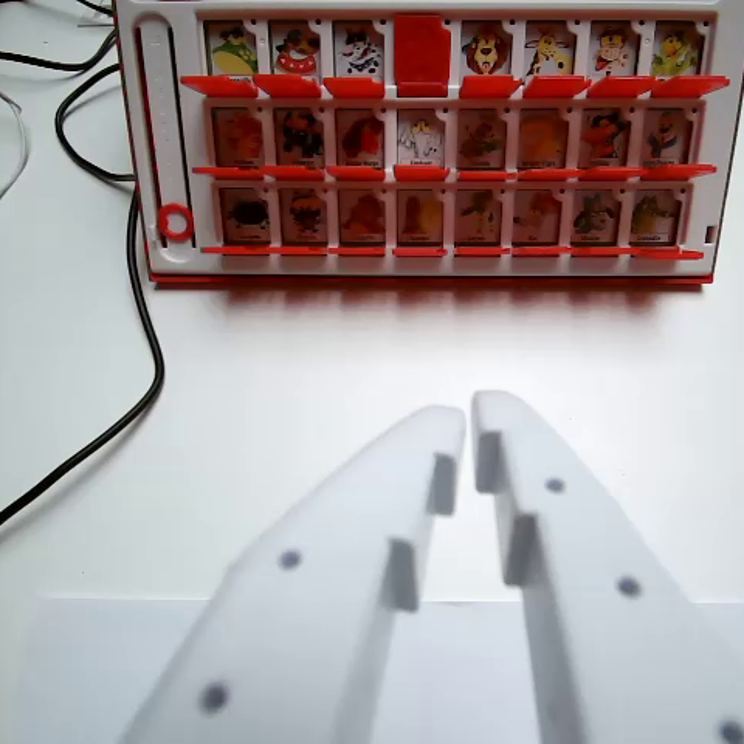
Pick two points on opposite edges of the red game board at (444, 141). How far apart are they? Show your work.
Physical span ≈ 30.5 cm
Edge pixels: (132, 141), (733, 141)
Apparent span = 733 − 132 = 601 px
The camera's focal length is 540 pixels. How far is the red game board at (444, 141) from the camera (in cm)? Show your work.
Distance from the camera = focal length × physical span ÷ apparent span = 540 × 30.5 ÷ 601 = 27.4 cm
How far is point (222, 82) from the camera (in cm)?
24.8
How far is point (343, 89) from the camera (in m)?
0.252
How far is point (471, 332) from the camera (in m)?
0.285
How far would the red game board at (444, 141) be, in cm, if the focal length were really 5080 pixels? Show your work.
Distance from the camera = focal length × physical span ÷ apparent span = 5080 × 30.5 ÷ 601 = 257.8 cm
